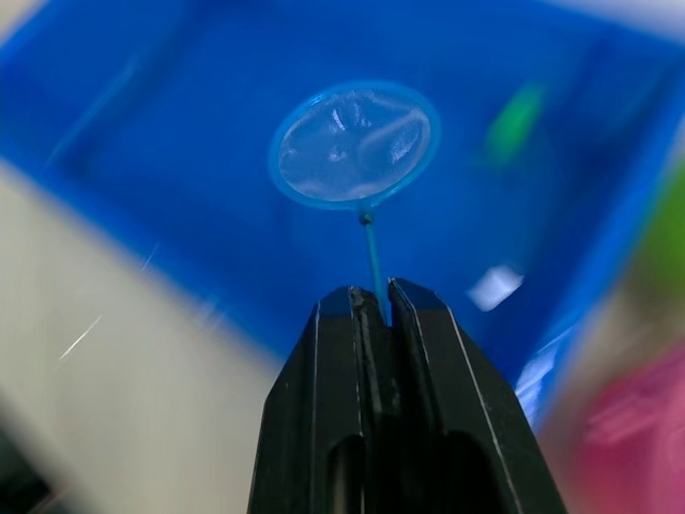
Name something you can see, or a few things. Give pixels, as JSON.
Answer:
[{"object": "small round net", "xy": [355, 144]}]

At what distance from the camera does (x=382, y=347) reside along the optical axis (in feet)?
0.233

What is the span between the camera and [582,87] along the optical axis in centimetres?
20.0

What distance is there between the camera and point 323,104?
19.9cm

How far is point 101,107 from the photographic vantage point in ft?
0.840

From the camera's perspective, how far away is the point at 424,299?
77 mm

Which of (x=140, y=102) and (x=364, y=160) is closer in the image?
(x=364, y=160)

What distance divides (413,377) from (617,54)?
0.203m

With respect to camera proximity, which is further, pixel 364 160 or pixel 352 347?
pixel 364 160

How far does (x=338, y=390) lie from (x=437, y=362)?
0.050 feet

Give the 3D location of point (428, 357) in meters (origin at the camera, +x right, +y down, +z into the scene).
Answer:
(0.013, 0.016, 0.063)

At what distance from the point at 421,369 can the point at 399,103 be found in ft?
0.525

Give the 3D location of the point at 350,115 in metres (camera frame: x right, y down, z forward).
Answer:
(0.004, -0.065, 0.194)

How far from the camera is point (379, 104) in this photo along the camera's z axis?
0.643 feet

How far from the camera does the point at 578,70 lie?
19.9 centimetres

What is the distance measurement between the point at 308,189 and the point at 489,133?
0.097m

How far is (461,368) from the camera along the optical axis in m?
0.063

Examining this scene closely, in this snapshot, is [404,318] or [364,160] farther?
[364,160]
